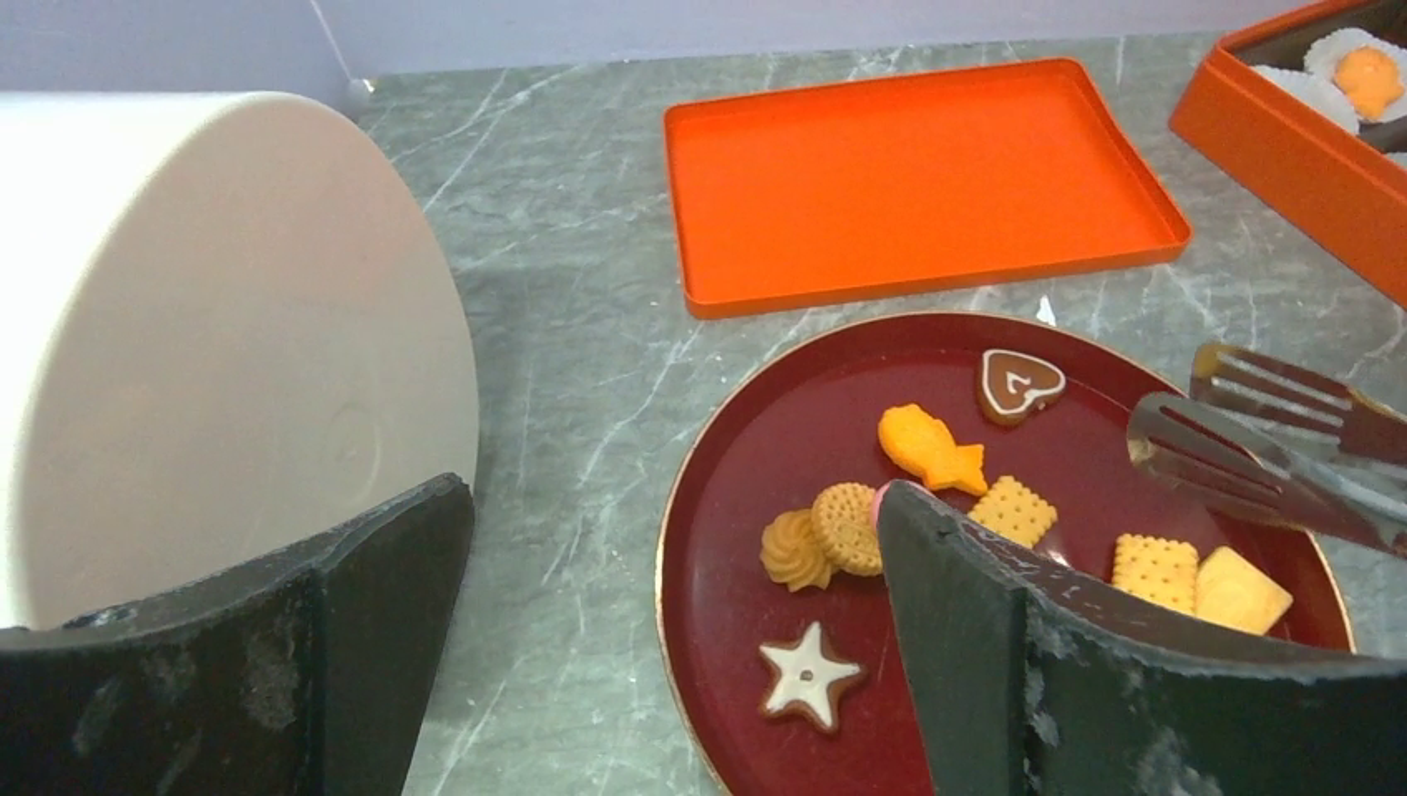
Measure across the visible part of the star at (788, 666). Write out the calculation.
Actual size: about 4.0 cm
Opposite edges: (760, 652), (841, 694)
Apparent size = sqrt((841 - 760)^2 + (694 - 652)^2) = 91 px
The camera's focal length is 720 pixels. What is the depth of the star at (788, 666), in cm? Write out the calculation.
Depth = focal length * actual size / apparent size = 720 * 4.0 / 91 = 31.6 cm
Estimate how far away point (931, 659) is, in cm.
11.4
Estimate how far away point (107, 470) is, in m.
0.160
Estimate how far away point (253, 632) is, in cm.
7.7
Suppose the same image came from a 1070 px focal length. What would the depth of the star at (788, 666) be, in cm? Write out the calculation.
Depth = focal length * actual size / apparent size = 1070 * 4.0 / 91 = 47.0 cm
